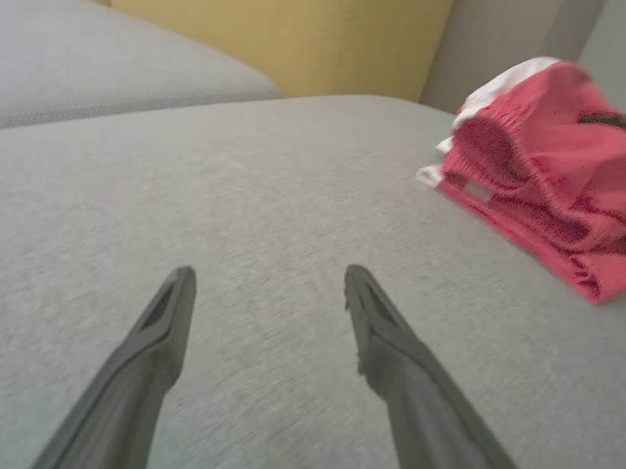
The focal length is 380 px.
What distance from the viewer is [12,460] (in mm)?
93

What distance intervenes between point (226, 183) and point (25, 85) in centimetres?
39.3

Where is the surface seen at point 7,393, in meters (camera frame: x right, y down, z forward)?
(-0.097, 0.051, 0.106)

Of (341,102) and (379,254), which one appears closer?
(379,254)

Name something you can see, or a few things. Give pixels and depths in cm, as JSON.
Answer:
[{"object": "yellow backrest", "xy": [282, 15], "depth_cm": 69.4}, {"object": "garment", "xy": [560, 176], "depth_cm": 24.7}]

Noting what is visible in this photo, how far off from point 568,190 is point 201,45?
0.765 metres

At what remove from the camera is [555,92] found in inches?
10.31

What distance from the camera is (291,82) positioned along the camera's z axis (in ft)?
2.365

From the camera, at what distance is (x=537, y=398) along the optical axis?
0.547ft

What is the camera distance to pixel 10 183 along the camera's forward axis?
0.635 feet

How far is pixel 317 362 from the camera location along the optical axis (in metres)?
0.147

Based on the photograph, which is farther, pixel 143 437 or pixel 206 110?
pixel 206 110

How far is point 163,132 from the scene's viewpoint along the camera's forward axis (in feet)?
0.961

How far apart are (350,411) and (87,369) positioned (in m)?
0.094

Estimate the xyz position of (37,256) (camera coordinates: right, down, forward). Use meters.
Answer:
(-0.122, 0.009, 0.152)

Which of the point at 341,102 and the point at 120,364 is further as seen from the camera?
the point at 341,102

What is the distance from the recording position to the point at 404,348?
0.076 metres

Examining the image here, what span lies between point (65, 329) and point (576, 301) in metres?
0.261
